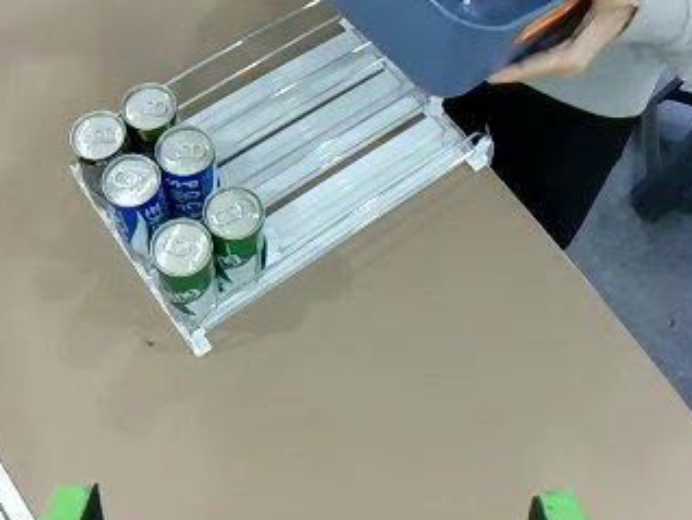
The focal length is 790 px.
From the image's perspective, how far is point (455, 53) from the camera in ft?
1.801

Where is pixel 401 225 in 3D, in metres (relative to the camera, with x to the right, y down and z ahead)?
(0.058, -0.036, 0.819)

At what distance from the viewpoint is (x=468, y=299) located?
79.4 centimetres

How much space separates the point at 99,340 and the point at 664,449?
1.932ft

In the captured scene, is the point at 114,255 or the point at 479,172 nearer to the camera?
the point at 114,255

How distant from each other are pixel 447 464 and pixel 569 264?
255mm

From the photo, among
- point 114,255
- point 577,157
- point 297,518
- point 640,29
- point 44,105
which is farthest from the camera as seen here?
point 577,157

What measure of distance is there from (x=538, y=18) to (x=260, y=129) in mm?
381

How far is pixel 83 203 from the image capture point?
79.6 cm

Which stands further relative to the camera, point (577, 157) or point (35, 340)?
point (577, 157)

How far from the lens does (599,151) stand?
3.379 ft

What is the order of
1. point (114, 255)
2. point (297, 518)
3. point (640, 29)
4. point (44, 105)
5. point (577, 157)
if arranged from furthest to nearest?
1. point (577, 157)
2. point (44, 105)
3. point (114, 255)
4. point (297, 518)
5. point (640, 29)

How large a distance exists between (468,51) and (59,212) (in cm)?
47.1

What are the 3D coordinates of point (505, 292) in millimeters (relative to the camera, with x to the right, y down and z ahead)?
(166, 33, 801)

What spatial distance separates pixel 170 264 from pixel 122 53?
1.188 ft

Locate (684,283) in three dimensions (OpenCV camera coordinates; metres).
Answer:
(0.853, 0.055, 1.849)

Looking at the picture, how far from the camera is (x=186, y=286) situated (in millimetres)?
667

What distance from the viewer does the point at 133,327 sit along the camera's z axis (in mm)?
751

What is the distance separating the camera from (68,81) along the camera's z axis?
850mm

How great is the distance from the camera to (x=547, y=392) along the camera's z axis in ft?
2.512

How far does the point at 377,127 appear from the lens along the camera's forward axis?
0.856 meters

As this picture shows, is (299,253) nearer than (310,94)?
Yes

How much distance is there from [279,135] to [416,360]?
0.927ft
